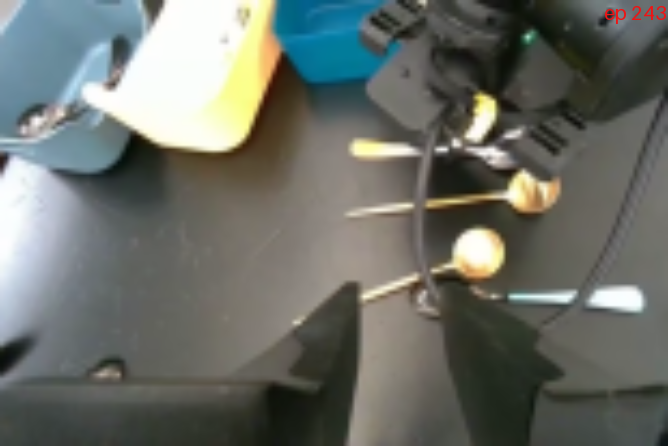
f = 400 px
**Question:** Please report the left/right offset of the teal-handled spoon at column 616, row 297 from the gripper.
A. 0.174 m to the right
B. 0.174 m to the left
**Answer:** A

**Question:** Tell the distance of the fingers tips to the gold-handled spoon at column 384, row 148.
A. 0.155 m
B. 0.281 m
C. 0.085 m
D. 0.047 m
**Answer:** B

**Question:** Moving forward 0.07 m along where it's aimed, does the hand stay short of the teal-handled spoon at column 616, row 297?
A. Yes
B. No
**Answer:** A

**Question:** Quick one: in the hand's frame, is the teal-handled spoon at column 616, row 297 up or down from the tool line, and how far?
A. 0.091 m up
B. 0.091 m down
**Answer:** B

